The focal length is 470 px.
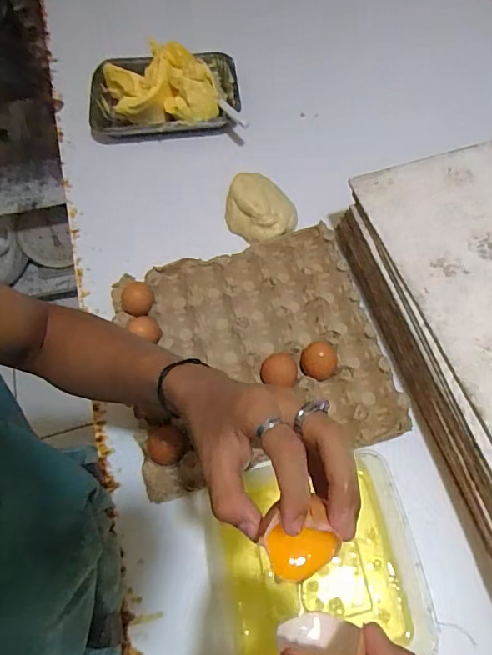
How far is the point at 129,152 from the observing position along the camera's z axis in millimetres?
1721

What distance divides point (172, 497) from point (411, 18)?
4.632ft

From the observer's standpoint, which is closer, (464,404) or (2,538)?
(2,538)

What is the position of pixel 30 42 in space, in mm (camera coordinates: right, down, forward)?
(-479, -636, 1048)

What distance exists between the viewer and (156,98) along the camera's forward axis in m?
0.790

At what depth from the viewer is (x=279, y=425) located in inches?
9.71

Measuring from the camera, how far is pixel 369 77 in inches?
62.23

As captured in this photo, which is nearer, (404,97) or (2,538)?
(2,538)

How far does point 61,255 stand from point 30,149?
352 mm

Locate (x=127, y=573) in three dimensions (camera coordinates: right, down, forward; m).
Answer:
(-0.132, 0.273, 0.527)

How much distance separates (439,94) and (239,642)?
1.364m

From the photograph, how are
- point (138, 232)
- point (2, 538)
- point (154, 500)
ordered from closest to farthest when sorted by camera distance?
point (2, 538) < point (154, 500) < point (138, 232)

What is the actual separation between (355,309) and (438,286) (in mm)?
119

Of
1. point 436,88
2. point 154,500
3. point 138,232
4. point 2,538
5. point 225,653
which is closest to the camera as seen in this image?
point 2,538

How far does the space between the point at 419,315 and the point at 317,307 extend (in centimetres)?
13.3

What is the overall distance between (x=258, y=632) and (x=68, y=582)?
25.4 centimetres

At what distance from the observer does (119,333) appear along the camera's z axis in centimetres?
39.7

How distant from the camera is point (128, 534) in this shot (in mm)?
546

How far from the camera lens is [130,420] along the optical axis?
0.607 metres

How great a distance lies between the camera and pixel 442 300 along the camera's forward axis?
0.542 meters

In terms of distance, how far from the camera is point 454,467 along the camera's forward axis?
20.70 inches

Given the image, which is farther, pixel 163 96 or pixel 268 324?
pixel 163 96

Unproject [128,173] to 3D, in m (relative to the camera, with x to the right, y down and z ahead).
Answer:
(-0.435, -0.569, 1.737)
